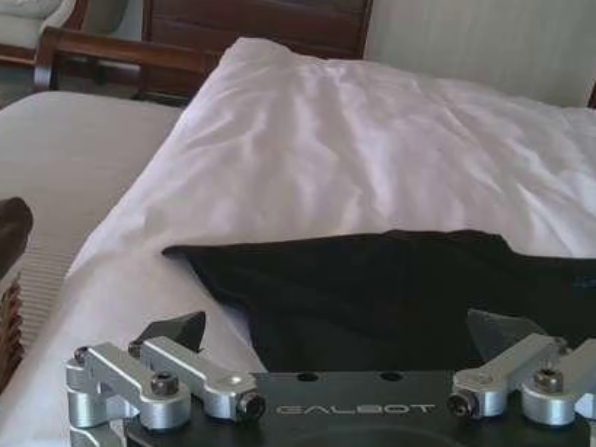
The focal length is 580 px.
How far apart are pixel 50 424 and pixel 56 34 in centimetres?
146.5

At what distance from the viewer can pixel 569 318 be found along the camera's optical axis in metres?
0.476

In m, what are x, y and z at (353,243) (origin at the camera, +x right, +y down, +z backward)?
(0.047, 0.017, -0.485)

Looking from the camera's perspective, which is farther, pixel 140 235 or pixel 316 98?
pixel 316 98

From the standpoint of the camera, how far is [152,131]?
1.276m

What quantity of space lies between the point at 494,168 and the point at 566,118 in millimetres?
742

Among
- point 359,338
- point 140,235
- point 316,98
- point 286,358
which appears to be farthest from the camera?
point 316,98

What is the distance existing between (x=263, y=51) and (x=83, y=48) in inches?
19.73

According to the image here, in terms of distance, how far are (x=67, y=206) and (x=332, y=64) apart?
2.607ft

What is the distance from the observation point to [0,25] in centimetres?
260.9

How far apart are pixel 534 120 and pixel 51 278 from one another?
1043mm

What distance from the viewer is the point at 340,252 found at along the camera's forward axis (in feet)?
1.541

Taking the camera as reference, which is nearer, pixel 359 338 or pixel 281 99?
pixel 359 338

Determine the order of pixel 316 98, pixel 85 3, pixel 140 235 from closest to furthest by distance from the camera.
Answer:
pixel 140 235, pixel 316 98, pixel 85 3

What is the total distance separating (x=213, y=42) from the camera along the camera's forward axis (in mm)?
2920

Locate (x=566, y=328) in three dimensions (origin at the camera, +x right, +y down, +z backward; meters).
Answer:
(0.213, 0.083, -0.456)

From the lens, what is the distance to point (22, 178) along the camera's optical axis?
94.5cm

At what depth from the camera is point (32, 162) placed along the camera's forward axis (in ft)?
3.304

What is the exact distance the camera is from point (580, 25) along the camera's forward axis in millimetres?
3398

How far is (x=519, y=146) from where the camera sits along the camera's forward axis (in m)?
0.986

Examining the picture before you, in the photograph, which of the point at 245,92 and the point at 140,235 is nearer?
the point at 140,235

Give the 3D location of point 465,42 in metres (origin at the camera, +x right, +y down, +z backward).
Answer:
(1.020, -1.101, -3.424)

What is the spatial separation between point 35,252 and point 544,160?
2.533 ft
